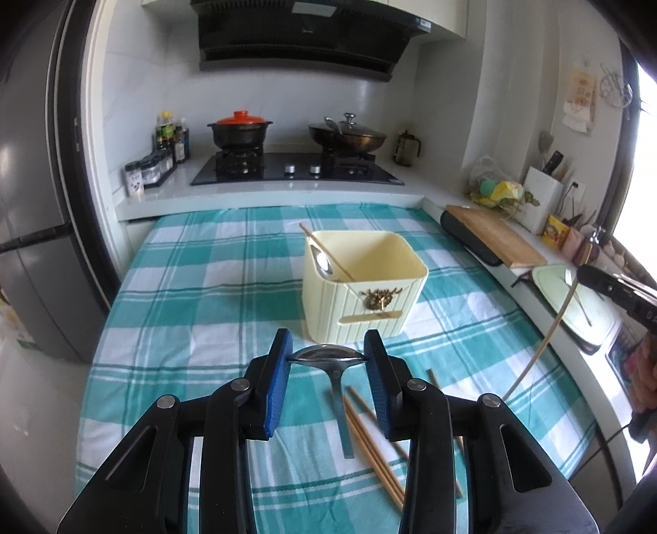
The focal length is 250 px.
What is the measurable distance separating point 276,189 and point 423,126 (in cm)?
87.0

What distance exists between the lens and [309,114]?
41.76 inches

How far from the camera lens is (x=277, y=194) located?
0.701m

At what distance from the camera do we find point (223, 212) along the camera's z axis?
0.667 m

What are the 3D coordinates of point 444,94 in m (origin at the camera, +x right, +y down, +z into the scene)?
(0.538, -0.807, 0.850)

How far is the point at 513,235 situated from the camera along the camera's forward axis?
0.632 m

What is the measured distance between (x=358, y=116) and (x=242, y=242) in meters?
0.976

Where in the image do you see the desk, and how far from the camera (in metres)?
(197, 263), 0.487 metres

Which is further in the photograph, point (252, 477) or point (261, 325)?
point (261, 325)

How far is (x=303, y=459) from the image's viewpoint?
0.234 meters

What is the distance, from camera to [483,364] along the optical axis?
357mm

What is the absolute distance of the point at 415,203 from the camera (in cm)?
82.6

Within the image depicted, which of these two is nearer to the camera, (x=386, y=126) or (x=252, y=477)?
(x=252, y=477)

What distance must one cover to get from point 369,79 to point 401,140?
0.365 m

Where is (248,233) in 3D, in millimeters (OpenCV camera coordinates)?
(-192, -96, 599)

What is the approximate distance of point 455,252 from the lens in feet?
2.123

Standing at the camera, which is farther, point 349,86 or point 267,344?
point 349,86

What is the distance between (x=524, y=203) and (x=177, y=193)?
125.3 centimetres
